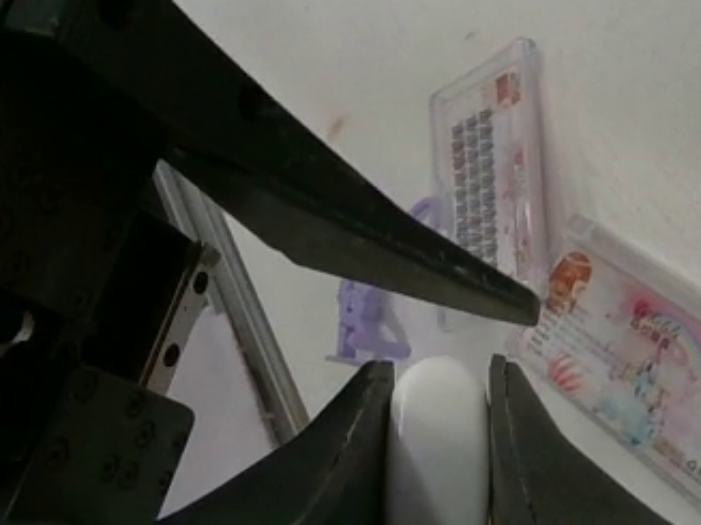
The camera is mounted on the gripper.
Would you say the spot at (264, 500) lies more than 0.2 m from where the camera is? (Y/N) N
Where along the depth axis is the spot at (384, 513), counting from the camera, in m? about 0.109 m
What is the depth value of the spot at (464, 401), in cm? about 12.4 cm
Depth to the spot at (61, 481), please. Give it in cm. about 18.3 cm
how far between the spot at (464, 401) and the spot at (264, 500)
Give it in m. about 0.046 m
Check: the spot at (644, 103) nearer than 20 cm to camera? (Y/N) N
